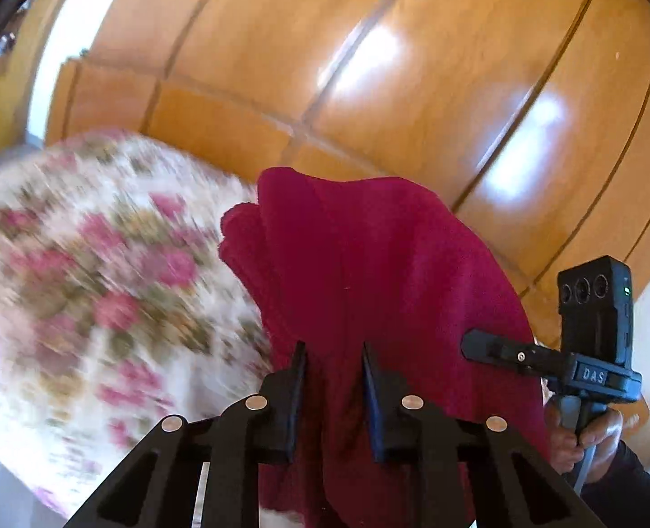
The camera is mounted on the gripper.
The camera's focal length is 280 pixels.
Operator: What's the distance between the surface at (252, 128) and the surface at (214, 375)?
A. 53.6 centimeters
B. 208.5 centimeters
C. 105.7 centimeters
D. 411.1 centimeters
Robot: A
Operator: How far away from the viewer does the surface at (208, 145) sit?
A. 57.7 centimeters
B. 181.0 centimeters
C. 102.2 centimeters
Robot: A
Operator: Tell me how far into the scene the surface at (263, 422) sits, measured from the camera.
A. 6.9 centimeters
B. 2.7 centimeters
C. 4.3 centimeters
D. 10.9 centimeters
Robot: A
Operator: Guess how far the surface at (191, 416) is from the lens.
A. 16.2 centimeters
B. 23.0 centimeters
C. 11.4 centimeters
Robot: A
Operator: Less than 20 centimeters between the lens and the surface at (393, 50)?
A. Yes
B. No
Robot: B
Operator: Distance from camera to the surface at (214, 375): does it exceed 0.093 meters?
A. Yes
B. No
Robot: A
